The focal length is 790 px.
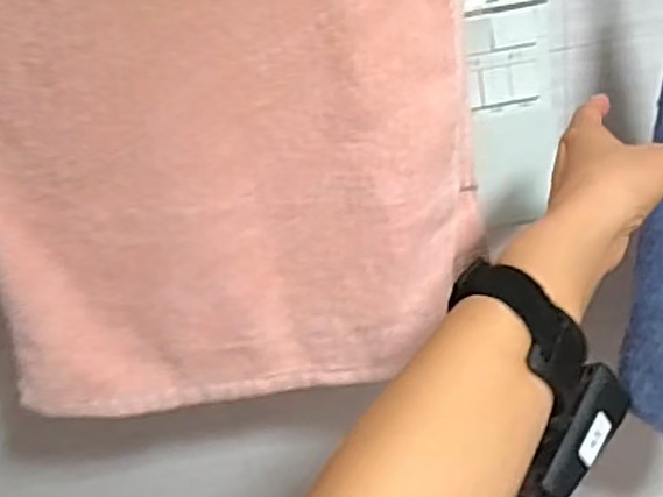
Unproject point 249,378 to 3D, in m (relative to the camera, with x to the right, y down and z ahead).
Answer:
(-0.059, 0.094, 0.563)

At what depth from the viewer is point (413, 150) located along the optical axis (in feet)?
1.657

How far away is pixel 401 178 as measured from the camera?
1.663 feet

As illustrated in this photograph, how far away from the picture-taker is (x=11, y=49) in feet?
1.541

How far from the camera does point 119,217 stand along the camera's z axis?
1.697 feet

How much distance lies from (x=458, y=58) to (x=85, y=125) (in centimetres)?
23.5

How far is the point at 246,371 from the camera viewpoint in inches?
22.05

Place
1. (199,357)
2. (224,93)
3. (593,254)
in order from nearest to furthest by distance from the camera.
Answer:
(593,254)
(224,93)
(199,357)

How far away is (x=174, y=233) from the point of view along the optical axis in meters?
0.525

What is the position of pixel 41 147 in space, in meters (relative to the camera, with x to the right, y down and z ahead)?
(-0.180, -0.063, 0.494)

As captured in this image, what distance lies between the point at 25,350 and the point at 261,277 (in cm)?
16.4

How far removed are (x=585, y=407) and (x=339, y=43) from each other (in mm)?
258

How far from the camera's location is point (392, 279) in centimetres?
53.2

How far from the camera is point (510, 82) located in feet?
1.943

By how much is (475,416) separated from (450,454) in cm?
2.2

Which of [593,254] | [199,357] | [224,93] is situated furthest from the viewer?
[199,357]

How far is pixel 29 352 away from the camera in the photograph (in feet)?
1.710

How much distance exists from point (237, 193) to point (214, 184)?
0.016 m

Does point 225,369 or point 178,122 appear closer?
point 178,122

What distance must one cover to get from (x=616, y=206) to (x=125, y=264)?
314mm

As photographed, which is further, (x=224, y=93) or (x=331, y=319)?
(x=331, y=319)

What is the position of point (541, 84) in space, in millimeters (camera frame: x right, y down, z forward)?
(158, -123, 598)

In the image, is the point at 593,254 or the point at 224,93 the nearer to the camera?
the point at 593,254
